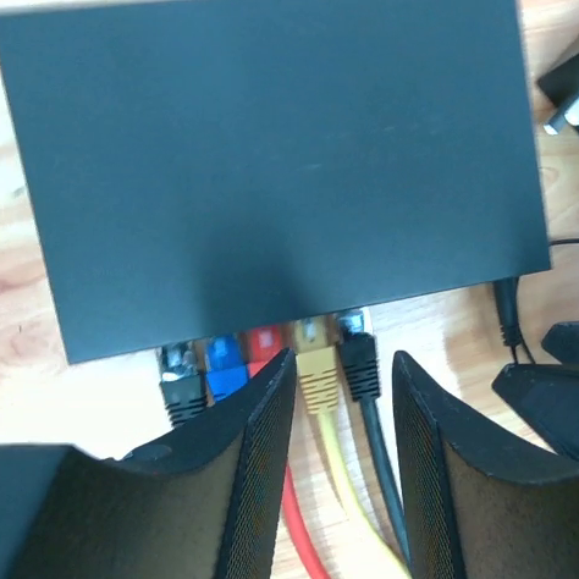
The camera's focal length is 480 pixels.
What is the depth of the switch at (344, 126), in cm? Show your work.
Actual size ≈ 15.6 cm
Edges: (28, 189), (527, 90)
Apparent size = √((527 - 28)² + (189 - 90)²) = 509 px
Depth = focal length × actual size / apparent size = 480 × 15.6 / 509 = 14.7 cm
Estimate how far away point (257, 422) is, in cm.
8.7
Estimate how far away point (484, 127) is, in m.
0.16
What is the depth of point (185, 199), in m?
0.14
